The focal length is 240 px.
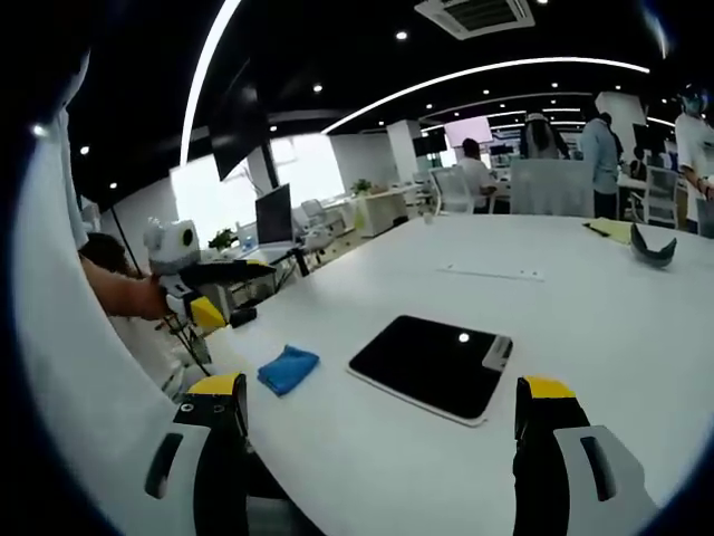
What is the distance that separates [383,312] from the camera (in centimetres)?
49.7

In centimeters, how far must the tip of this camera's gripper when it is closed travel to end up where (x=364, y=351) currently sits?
27.2

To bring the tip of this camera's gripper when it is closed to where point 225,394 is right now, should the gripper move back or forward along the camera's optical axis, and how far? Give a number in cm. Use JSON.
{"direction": "back", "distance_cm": 5.3}

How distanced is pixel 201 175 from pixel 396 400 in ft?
15.457

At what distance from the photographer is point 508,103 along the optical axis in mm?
4131

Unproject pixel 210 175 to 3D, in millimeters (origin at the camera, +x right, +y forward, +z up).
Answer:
(-2999, 3310, 1781)

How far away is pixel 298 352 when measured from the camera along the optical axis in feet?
1.342

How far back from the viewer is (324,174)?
5.031m

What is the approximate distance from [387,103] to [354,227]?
3030 mm

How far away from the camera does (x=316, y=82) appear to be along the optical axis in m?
2.811

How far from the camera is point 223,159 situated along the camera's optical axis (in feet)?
2.770

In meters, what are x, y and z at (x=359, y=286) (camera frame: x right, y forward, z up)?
(-0.035, 0.646, -0.039)

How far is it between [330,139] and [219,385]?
6022mm

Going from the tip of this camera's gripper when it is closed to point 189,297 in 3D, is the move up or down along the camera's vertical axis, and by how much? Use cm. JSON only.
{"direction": "up", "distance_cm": 2.9}

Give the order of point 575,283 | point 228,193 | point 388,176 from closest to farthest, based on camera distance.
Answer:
point 575,283 → point 228,193 → point 388,176

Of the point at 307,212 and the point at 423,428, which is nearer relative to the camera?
the point at 423,428

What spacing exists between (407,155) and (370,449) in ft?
20.404

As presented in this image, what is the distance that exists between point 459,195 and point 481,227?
4.658 ft

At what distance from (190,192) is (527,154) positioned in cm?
496.2

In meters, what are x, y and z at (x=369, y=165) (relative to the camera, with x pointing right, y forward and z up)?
(-0.075, 5.833, 2.843)

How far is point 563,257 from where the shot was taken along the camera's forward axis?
0.474 meters

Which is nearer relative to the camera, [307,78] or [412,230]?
[412,230]

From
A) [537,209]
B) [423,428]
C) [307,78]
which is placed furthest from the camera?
[307,78]

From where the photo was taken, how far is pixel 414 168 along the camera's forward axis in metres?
5.504

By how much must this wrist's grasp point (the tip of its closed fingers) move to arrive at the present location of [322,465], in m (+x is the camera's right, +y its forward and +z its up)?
(-0.070, 0.078, -0.174)

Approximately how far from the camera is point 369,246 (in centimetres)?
100.1
